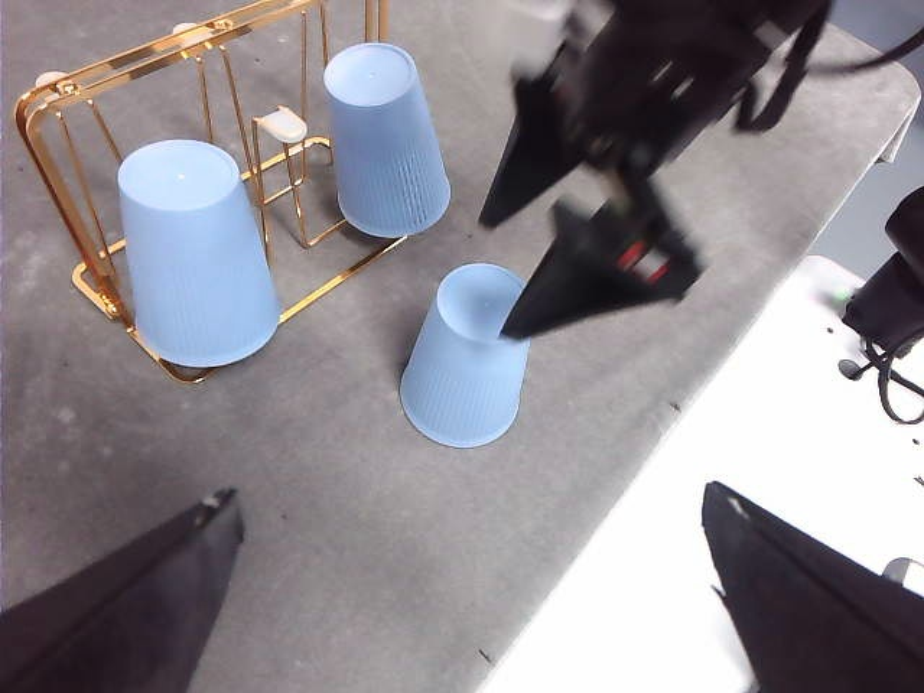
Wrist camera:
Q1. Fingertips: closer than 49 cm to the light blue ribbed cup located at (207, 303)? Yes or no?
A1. Yes.

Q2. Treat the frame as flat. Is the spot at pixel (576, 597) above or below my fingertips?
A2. Below.

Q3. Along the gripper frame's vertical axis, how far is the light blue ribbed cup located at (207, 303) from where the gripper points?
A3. 3.2 cm down.

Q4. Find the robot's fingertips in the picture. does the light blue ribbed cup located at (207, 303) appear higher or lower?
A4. Higher.

